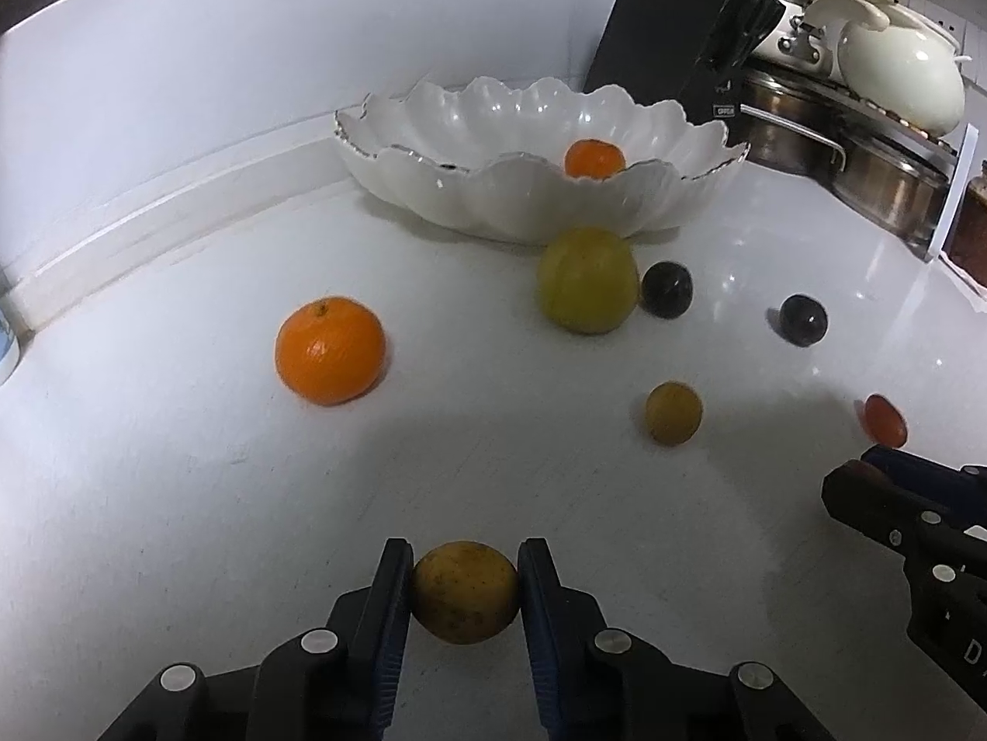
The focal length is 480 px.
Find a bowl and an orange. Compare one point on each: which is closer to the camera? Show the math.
Bowl: pixel (485, 181), depth ≈ 20.0 cm
Orange: pixel (330, 349), depth ≈ 17.2 cm
Depths: 17.2 < 20.0
Closer to the camera: orange
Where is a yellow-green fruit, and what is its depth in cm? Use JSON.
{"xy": [588, 273], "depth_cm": 19.0}
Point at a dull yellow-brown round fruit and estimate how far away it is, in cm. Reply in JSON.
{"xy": [463, 591], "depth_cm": 10.0}
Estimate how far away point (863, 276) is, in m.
0.26
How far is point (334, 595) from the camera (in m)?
0.14
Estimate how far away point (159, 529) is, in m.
0.16
